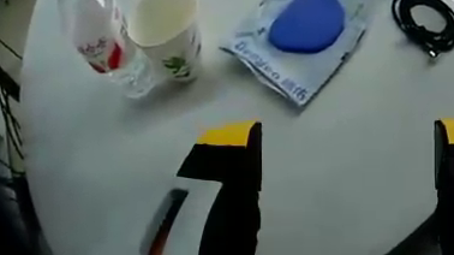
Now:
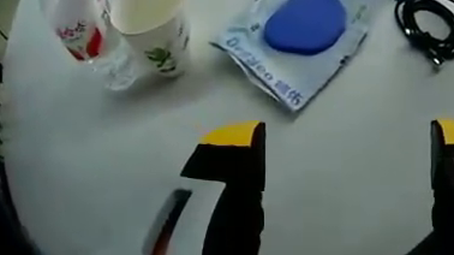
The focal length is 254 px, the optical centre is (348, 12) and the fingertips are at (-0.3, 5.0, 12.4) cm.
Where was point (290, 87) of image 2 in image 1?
[295, 84]
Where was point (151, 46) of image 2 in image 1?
[168, 55]
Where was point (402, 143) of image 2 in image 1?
[402, 133]
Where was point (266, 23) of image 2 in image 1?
[270, 26]
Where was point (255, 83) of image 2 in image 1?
[263, 82]
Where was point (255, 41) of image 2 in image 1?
[261, 44]
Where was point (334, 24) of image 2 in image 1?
[334, 23]
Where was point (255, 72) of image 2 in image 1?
[263, 72]
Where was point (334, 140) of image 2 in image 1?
[337, 131]
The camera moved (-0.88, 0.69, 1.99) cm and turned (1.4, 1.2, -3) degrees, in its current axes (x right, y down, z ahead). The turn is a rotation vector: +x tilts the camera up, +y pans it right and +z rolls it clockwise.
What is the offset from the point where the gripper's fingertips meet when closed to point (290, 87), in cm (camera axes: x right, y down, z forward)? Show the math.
Same point in image 1: (295, 84)
Lens distortion: small
Corrected for the turn = (295, 84) rotated by (-1.4, -1.2, 3) degrees = (285, 88)
Disparity in x = 285 - 290 = -5 px, too small to triangulate
Estimated depth: about 22.2 cm
Right of the camera: about -5.3 cm
Down from the camera: about 6.8 cm
From the fingertips = (right, down, depth) - fingertips = (-5.3, 6.8, 22.2) - (-0.3, 5.0, 12.4) = (-5.0, 1.8, 9.8) cm
If I closed now, would that point be between the fingertips? no
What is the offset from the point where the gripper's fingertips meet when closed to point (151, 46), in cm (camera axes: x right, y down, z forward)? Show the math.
Same point in image 1: (168, 55)
Lens distortion: too large to triangulate
Estimated depth: about 15.4 cm
Right of the camera: about -15.4 cm
Down from the camera: about 2.6 cm
From the fingertips = (right, down, depth) - fingertips = (-15.4, 2.6, 15.4) - (-0.3, 5.0, 12.4) = (-15.1, -2.4, 3.0) cm
If I closed now, would that point be between the fingertips? no
